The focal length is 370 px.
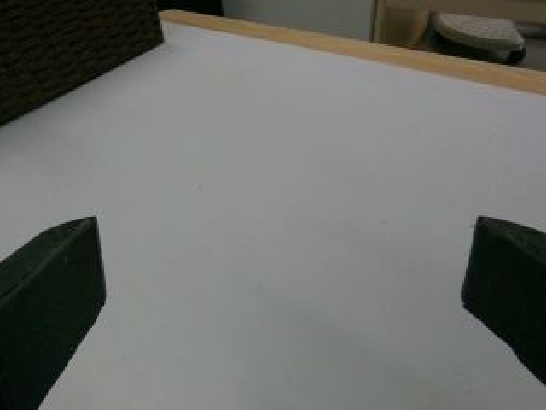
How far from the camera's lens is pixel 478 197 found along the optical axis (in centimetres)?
26.7

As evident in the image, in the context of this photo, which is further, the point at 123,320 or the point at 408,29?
the point at 408,29

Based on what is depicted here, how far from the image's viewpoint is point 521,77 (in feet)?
1.337

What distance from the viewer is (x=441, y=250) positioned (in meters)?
0.237

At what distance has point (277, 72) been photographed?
42.8 cm

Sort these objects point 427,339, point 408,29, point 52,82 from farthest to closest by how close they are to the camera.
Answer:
point 408,29 > point 52,82 > point 427,339

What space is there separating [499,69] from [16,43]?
0.525 metres

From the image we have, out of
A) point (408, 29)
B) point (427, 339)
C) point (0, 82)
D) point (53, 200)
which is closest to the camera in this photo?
point (427, 339)

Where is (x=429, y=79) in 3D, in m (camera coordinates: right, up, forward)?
(0.159, 0.128, 0.389)

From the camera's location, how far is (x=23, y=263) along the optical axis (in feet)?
0.226

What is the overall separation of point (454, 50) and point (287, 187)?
68.93 inches

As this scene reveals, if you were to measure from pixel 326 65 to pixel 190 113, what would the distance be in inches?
6.68

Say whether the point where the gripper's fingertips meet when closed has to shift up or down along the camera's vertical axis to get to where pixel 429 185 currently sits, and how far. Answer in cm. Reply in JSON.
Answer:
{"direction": "up", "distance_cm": 2.1}

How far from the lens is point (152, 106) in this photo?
395mm

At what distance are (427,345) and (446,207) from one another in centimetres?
10.5

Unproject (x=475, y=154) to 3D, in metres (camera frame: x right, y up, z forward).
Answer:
(0.158, 0.039, 0.300)

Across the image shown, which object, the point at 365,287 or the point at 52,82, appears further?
the point at 52,82

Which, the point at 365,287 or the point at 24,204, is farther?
the point at 24,204

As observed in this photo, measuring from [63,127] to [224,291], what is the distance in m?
0.280

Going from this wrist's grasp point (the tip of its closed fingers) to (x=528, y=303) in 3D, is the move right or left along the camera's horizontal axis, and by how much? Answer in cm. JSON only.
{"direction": "right", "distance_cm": 4.8}

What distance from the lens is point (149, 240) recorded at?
0.847 feet

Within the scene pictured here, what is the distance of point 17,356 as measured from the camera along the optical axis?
62 millimetres

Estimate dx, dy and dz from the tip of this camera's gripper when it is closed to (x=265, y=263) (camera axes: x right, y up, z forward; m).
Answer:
(-0.006, -0.031, 0.125)

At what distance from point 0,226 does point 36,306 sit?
0.272 meters

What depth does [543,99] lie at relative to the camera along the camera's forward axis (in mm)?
347

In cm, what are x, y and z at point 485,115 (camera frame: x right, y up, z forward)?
(18.6, 7.9, 33.7)

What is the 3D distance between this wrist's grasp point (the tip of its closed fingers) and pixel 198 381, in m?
0.119
